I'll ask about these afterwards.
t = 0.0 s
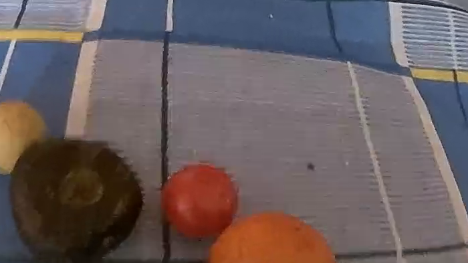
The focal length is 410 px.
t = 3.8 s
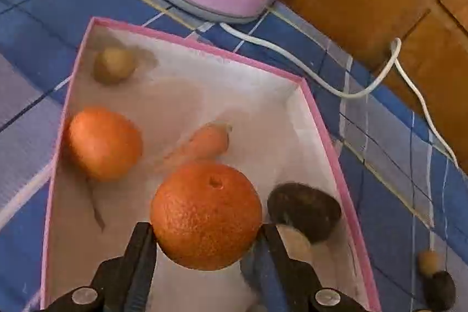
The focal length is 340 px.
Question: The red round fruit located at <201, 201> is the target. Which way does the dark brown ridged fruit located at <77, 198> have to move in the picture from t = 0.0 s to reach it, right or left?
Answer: right

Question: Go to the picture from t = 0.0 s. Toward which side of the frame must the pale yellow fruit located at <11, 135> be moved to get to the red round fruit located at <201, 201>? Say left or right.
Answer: right

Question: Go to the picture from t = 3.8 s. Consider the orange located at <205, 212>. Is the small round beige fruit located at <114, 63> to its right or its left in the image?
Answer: left

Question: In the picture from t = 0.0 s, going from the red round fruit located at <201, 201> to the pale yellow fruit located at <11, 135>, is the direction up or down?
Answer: up

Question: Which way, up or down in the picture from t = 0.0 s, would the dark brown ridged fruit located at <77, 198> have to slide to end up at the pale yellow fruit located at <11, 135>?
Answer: up

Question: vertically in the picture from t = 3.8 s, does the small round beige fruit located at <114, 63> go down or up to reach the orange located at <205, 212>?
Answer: down

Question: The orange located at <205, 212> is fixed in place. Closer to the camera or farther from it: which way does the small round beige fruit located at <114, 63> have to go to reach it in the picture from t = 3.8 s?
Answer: closer

